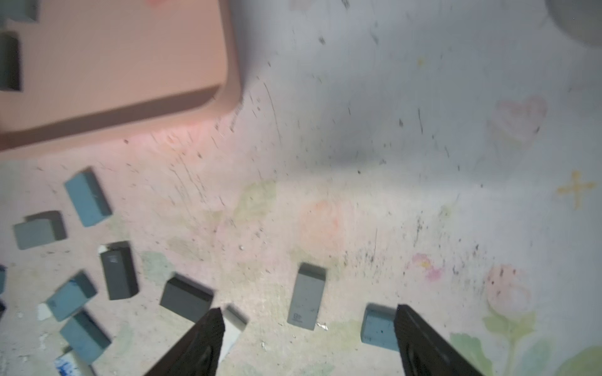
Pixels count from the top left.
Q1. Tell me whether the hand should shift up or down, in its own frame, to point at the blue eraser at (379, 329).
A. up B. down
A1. B.

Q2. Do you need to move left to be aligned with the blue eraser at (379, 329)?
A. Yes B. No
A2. B.

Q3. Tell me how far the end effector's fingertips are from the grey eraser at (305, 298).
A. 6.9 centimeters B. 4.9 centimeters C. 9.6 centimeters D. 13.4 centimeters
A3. C.

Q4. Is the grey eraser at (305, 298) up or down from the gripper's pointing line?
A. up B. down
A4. B.

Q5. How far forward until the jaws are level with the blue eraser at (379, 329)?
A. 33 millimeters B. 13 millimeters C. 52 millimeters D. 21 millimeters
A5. C.

